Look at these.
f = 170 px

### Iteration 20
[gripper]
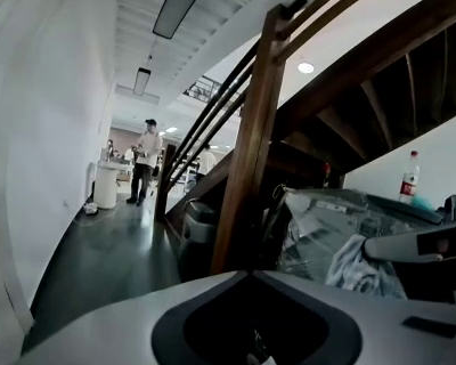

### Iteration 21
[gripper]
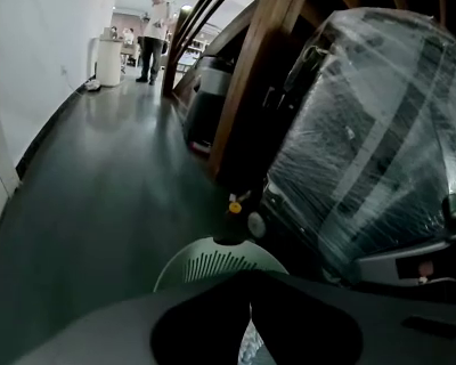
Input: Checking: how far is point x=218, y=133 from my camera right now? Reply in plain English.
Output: Looks like 3.4ft.
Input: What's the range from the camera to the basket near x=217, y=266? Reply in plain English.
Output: It's 1.6ft away.
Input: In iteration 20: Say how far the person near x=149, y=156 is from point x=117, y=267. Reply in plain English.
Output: I'd say 7.8ft.
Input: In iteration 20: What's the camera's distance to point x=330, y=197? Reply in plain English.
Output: Approximately 1.8ft.
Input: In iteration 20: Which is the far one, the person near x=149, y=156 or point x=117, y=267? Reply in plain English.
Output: It's the person near x=149, y=156.
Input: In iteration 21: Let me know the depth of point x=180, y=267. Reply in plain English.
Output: Approximately 1.3ft.
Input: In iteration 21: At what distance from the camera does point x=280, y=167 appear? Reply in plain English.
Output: Somewhere near 2.1ft.
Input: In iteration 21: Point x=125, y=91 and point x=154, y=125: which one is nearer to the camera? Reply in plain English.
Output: The nearer one is point x=154, y=125.
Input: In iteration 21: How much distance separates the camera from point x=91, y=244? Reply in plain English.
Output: About 1.9ft from the camera.
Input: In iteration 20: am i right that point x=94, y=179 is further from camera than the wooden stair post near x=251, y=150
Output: Yes
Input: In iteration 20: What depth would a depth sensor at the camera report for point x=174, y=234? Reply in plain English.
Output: About 7.4ft from the camera.
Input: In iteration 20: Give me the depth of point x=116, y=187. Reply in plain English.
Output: Roughly 9.2ft from the viewpoint.
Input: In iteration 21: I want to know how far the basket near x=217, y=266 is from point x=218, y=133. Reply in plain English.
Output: Straight line: 2.5ft.
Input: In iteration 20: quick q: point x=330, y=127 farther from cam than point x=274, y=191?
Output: No
